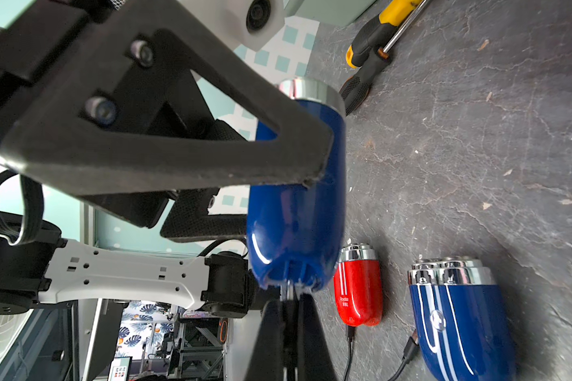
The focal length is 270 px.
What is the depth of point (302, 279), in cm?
8.6
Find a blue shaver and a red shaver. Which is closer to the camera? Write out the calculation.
Blue shaver: pixel (467, 347), depth ≈ 15.7 cm
Red shaver: pixel (356, 279), depth ≈ 26.1 cm
Depths: 15.7 < 26.1
Answer: blue shaver
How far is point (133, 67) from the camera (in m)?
0.084
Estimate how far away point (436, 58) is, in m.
0.249
